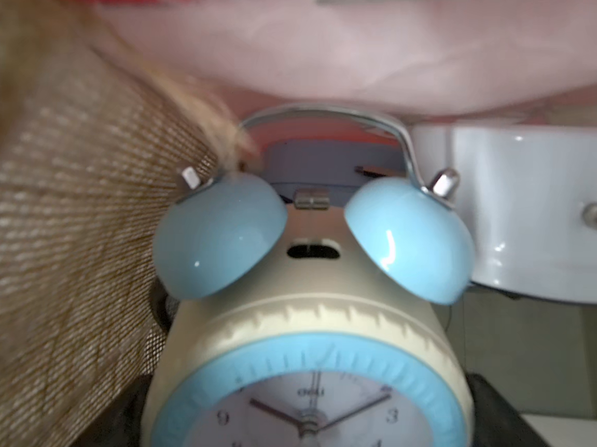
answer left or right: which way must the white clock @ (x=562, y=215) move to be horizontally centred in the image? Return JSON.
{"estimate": "left"}
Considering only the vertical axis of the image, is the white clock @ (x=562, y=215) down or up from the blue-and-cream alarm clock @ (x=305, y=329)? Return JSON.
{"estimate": "up"}
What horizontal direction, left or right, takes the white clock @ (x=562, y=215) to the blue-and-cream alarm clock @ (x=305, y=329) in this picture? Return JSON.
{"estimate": "left"}
